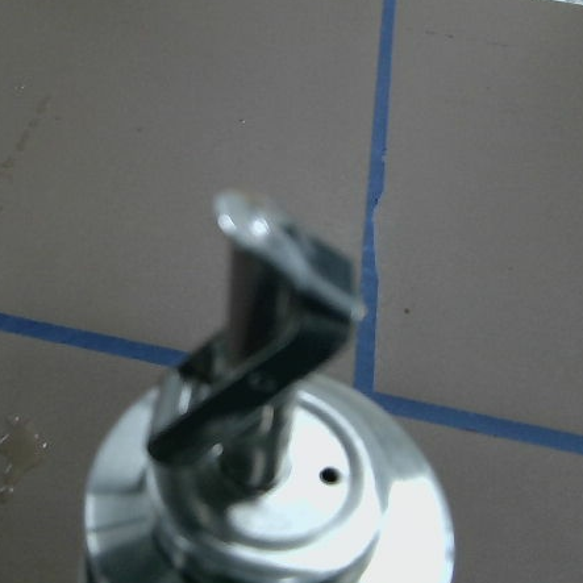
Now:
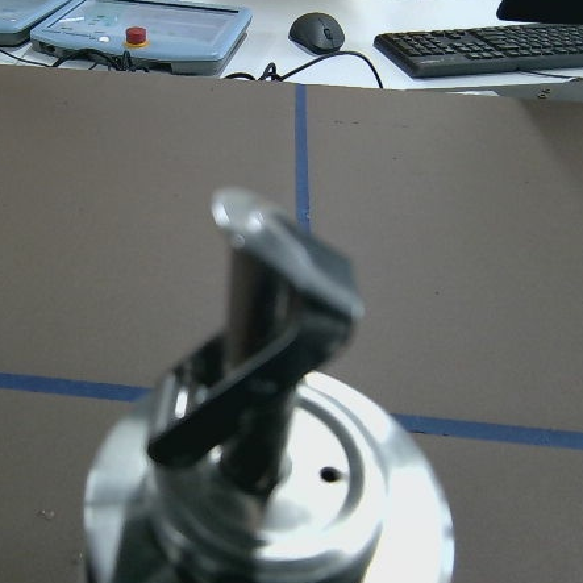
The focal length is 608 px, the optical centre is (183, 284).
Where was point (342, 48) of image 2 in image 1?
out of view
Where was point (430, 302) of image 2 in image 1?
[502, 279]
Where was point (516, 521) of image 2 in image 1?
[551, 535]
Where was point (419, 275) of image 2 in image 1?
[494, 245]
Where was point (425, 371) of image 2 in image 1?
[485, 362]
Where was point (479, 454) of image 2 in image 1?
[526, 460]
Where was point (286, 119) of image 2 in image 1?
[370, 24]
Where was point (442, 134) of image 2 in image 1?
[546, 60]
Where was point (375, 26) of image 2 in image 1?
out of view
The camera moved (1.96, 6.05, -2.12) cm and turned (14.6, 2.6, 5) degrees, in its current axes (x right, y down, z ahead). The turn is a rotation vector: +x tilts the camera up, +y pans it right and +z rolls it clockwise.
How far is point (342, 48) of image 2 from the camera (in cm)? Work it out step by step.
In image 1: out of view, so can't triangulate
Depth ≈ 95.3 cm
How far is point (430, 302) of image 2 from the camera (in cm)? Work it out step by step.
In image 1: (502, 279)
Lens distortion: small
With the camera's turn undone = (502, 279) rotated by (-14.6, -2.6, -5) degrees = (480, 408)
Shift in y = 408 - 302 = 106 px
Pixels from centre = 408 - 284 = 124 px
Depth = (focal length · move down - pixels from centre · move ahead) / shift = (608 · 6.05 - 124 · (-2.12)) / 106 = (3678.4 - (-262.88)) / 106 = 3941.28 / 106 = 37.2 cm
